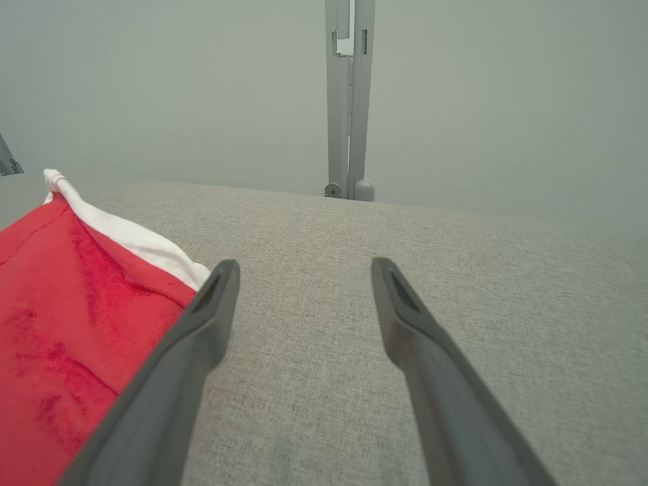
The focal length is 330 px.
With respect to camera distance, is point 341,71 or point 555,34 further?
point 341,71

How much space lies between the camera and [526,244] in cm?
28.4

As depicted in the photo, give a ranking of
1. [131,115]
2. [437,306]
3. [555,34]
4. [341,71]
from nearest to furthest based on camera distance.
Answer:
1. [437,306]
2. [555,34]
3. [341,71]
4. [131,115]

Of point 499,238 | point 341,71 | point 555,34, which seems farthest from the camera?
point 341,71

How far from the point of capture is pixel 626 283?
24.8 centimetres

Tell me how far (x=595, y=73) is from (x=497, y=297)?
1.279ft

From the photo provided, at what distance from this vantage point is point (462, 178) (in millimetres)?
565

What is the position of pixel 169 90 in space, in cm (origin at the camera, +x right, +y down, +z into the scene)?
(-29.3, -29.1, 60.4)

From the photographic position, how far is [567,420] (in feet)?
0.554

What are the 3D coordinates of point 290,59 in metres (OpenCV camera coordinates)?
(-0.053, -0.294, 0.524)

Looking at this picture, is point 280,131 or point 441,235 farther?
point 280,131

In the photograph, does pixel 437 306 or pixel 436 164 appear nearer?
pixel 437 306

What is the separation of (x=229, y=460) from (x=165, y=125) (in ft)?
2.208

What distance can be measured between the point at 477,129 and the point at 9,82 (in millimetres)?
1005

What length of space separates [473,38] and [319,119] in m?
0.251

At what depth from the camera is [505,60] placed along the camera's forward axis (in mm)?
452

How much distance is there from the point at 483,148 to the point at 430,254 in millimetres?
338

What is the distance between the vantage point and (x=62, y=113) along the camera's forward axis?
0.705 m

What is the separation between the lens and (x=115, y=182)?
0.403m

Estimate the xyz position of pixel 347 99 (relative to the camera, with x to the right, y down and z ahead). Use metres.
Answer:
(0.037, -0.232, 0.543)

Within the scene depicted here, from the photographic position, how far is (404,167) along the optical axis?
587mm

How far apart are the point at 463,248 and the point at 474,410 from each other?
0.758ft

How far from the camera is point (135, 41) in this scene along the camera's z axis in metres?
0.563
